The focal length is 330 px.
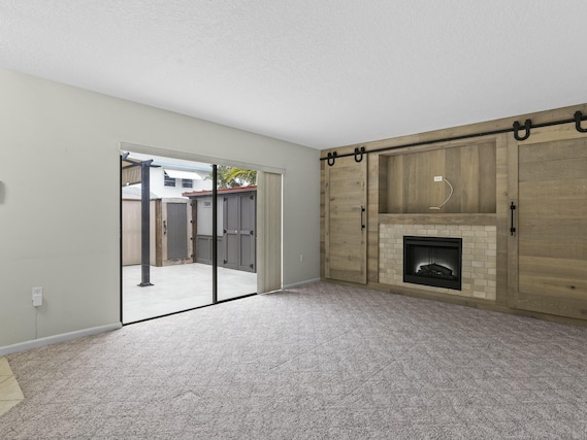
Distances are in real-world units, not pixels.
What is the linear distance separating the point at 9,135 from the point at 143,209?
7.92 feet

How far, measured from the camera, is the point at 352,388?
89.6 inches

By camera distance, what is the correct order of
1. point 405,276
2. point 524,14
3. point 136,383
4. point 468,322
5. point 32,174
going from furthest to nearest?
point 405,276
point 468,322
point 32,174
point 136,383
point 524,14

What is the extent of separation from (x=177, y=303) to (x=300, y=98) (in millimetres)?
3251

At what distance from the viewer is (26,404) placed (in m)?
2.15

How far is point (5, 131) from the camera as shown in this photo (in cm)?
295

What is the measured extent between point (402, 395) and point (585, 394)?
1.24 m

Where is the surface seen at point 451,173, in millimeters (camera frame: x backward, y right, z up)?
(-4845, 2354, 692)

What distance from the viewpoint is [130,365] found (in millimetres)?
2704

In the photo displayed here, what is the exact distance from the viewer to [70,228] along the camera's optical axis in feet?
10.8

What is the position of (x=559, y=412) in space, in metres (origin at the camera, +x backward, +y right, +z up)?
(-1.97, 1.63, -1.18)

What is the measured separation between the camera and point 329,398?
2165 millimetres

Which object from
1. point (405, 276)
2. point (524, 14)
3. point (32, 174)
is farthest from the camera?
point (405, 276)

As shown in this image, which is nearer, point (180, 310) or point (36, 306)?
point (36, 306)

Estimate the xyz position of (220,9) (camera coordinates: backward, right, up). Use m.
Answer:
(-2.05, -0.45, 1.30)

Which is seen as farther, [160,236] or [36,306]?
[160,236]

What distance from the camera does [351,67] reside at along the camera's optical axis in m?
2.80

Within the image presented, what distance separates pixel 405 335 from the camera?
10.8ft

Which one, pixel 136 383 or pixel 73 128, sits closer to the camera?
pixel 136 383

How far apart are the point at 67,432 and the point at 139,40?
2.54 m

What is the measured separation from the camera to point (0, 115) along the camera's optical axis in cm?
293

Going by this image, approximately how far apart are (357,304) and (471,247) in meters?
1.72

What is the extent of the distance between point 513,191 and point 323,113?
254 cm
